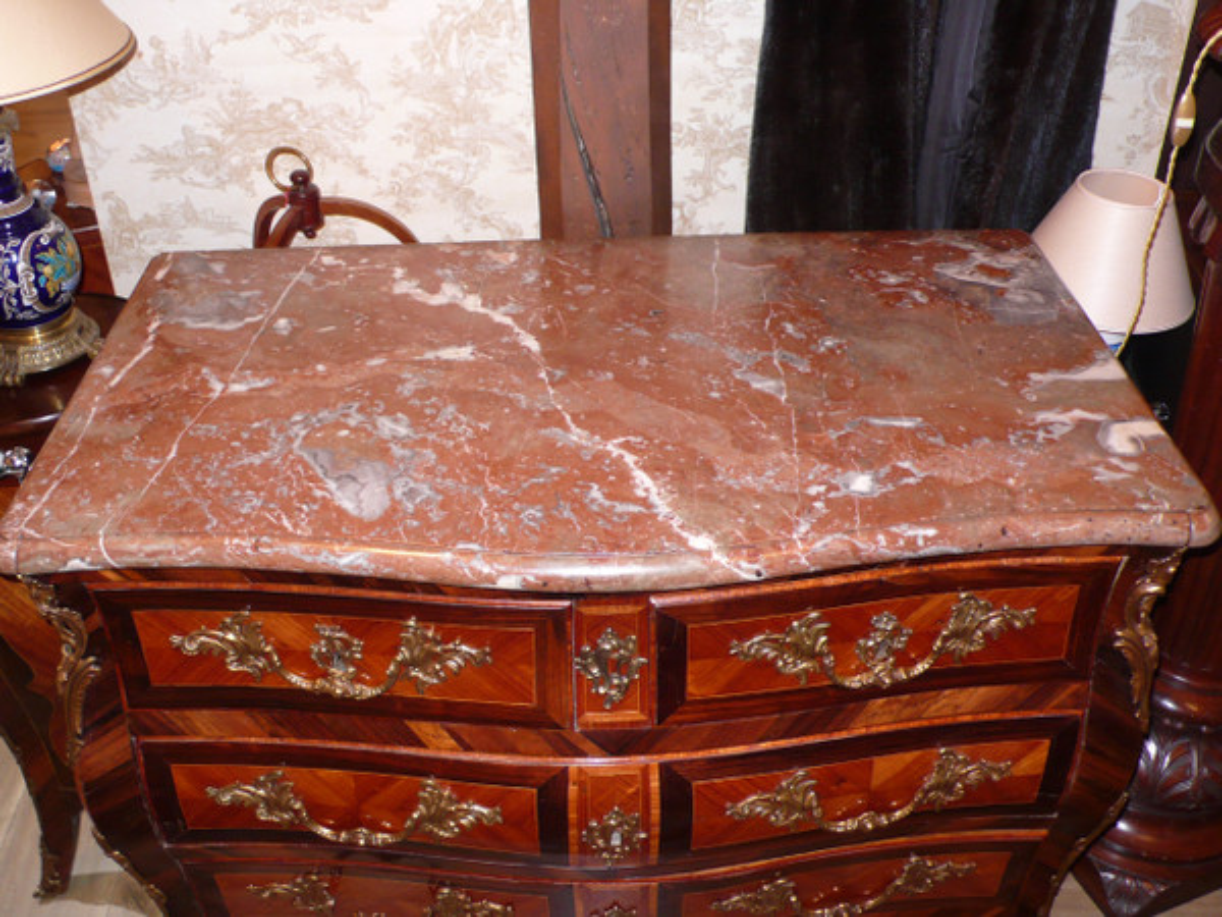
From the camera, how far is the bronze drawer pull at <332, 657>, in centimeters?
189.0 centimeters
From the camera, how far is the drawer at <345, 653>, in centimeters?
188.8 centimeters
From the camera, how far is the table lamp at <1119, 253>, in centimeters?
217.7 centimeters
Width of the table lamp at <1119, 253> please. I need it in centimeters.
20.5 centimeters
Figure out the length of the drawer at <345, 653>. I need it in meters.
0.456 meters
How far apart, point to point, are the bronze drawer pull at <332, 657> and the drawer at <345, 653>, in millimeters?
13 millimeters
